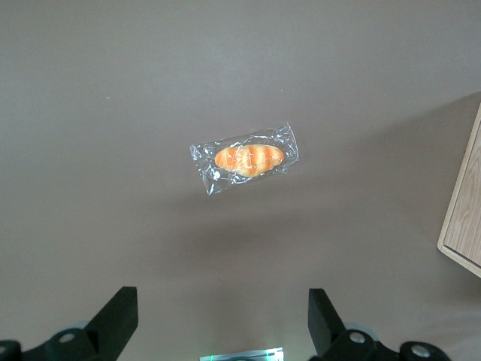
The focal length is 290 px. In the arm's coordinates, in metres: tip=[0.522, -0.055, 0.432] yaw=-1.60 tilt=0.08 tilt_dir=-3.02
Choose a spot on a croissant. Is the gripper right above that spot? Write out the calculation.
Croissant: pixel (249, 161)
Going straight down, the gripper lands at: (232, 160)
Offset right in the picture ≈ 0.033 m
Offset up in the picture ≈ -0.001 m
Picture right, in the arm's axes = (cos(yaw), sin(yaw)) = (cos(-1.60), sin(-1.60)) = (-0.029, -1.000)
Picture up, in the arm's axes = (-sin(yaw), cos(yaw)) = (1.000, -0.029)
Move = offset right × picture right + offset up × picture up = 0.033 × (-0.029, -1.000) + (-0.001) × (1.000, -0.029) = (-0.002, -0.033) m
Goal = tip + move = (0.522, -0.055) + (-0.002, -0.033) = (0.520, -0.088) m
Distance to move = √((-0.002)² + (-0.033)²) = 0.033 m
Lined up (within 0.02 m)? 0.033 ≥ 0.02, so no
